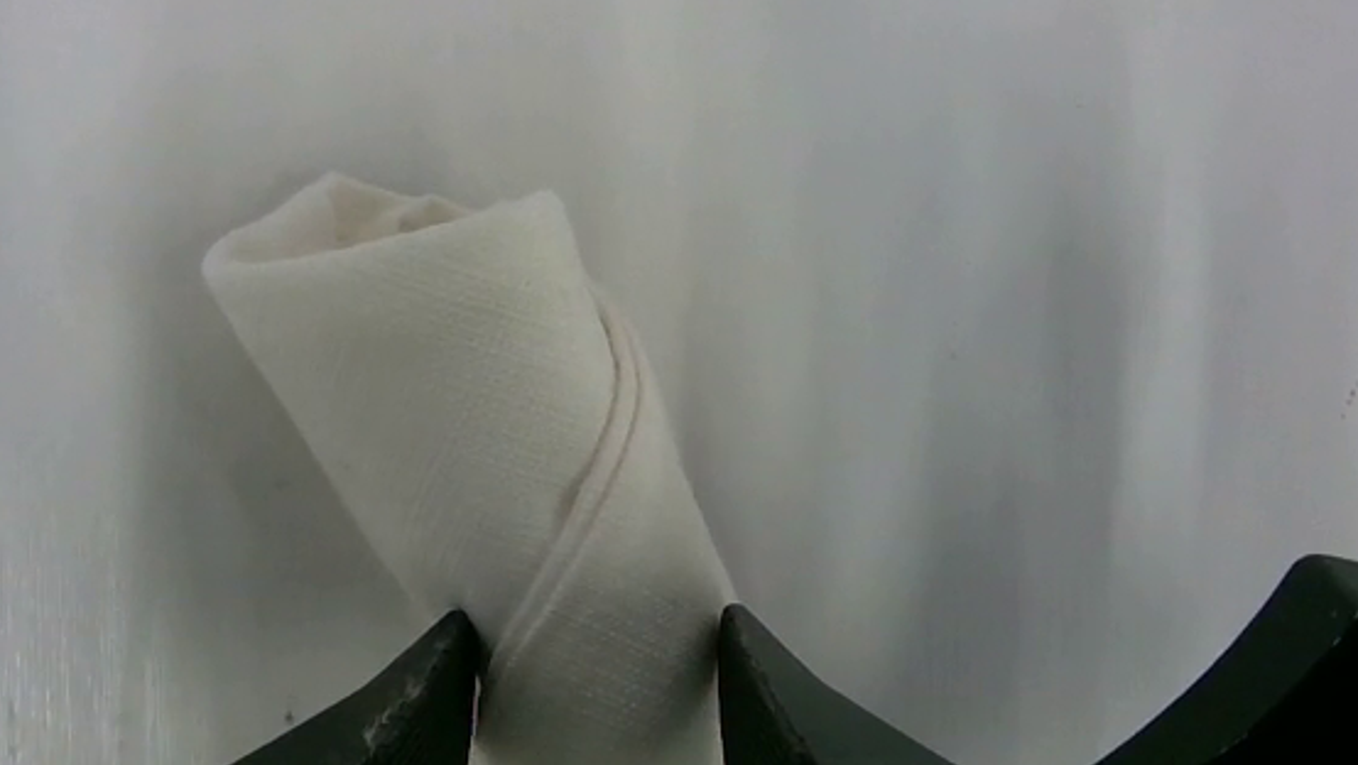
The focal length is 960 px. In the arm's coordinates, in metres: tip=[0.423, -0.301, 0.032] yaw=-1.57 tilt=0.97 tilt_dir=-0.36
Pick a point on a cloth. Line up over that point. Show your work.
Cloth: pixel (474, 400)
Where the gripper would land: (588, 624)
Gap right in the image ~ -0.023 m
Gap up in the image ~ 0.032 m
Image right, in the arm's axes = (cos(yaw), sin(yaw)) = (cos(-1.57), sin(-1.57)) = (0.001, -1.000)
Image up, in the arm's axes = (-sin(yaw), cos(yaw)) = (1.000, 0.001)
Move = gap right * image right + gap up * image up = -0.023 * (0.001, -1.000) + 0.032 * (1.000, 0.001) = (0.032, 0.023) m
New position = tip + move = (0.423, -0.301) + (0.032, 0.023) = (0.455, -0.278) m
Distance to move = sqrt(0.032**2 + 0.023**2) = 0.039 m
Lined up before the move (within 0.02 m)? 0.039 >= 0.02, so no
